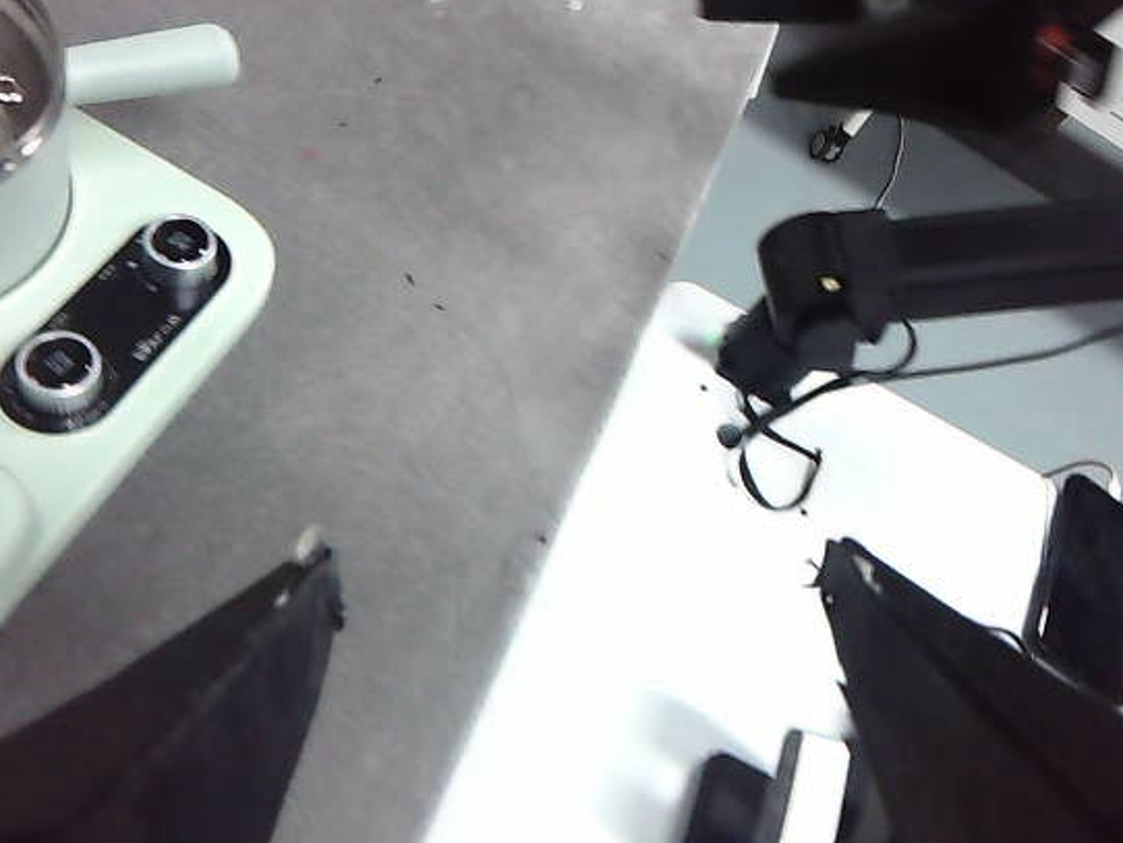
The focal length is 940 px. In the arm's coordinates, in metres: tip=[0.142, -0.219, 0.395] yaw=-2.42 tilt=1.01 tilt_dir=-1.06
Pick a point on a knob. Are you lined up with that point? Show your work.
Knob: at (59, 365)
Going straight down, the gripper lands: below the image
Gap right in the image ≈ -0.148 m
Gap up in the image ≈ 0.186 m
Image right, in the arm's axes = (cos(yaw), sin(yaw)) = (cos(-2.42), sin(-2.42)) = (-0.751, -0.661)
Image up, in the arm's axes = (-sin(yaw), cos(yaw)) = (0.661, -0.751)
Move = gap right × image right + gap up × image up = -0.148 × (-0.751, -0.661) + 0.186 × (0.661, -0.751) = (0.234, -0.042) m
Target = tip + move = (0.142, -0.219) + (0.234, -0.042) = (0.376, -0.261) m
Length of the move = √(0.234² + (-0.042)²) = 0.238 m
Lined up (within 0.02 m)? 0.238 ≥ 0.02, so no
